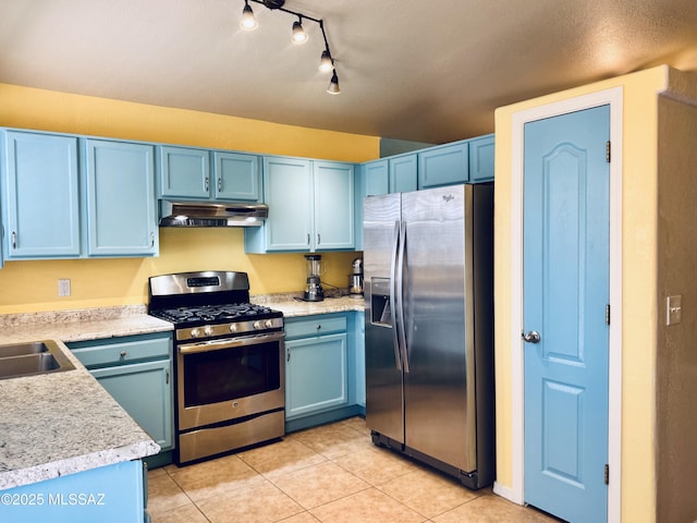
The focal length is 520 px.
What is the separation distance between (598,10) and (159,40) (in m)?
2.11

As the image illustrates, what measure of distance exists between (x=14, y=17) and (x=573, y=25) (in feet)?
8.53

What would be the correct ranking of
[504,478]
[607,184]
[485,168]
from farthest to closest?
[485,168]
[504,478]
[607,184]

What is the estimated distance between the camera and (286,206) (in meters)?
4.08

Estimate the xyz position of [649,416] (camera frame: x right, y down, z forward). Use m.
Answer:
(1.30, 0.67, 2.26)

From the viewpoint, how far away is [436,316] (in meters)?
3.04

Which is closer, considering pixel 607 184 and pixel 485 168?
pixel 607 184

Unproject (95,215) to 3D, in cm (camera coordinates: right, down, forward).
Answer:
(-157, -29, 325)

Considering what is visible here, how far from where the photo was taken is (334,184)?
435cm

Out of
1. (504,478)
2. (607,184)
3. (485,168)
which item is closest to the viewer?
(607,184)

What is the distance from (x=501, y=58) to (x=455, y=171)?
838 millimetres

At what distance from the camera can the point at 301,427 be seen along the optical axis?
155 inches

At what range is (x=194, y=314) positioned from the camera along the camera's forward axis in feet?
11.7

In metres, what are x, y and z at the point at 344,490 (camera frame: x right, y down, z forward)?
(-0.02, 1.31, 2.99)

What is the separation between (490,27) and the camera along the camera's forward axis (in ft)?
8.41

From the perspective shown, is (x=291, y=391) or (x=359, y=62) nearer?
(x=359, y=62)

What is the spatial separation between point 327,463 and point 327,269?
185 centimetres

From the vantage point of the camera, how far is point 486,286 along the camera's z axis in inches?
117

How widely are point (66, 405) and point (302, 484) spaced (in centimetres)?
174

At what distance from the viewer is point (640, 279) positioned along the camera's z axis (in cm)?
227

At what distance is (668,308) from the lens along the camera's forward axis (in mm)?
2320

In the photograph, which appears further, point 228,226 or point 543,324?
point 228,226

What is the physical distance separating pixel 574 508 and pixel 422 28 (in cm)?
245
